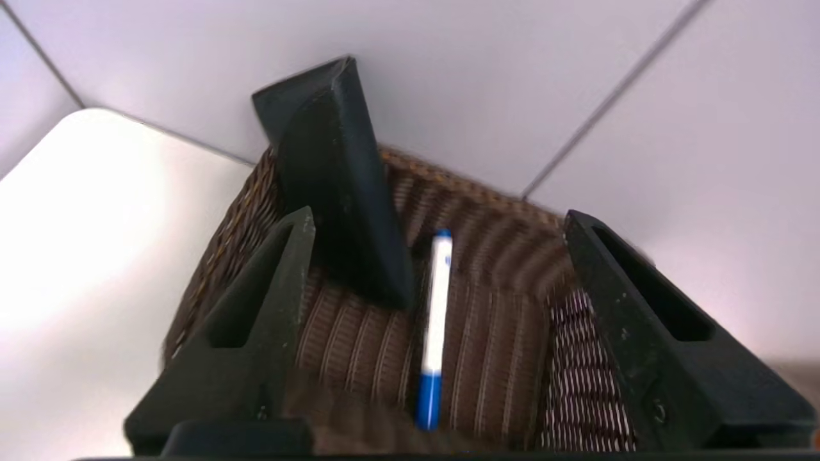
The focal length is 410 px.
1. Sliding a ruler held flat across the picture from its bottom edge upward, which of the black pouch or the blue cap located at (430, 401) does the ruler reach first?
the blue cap
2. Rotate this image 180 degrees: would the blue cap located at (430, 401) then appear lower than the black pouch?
no
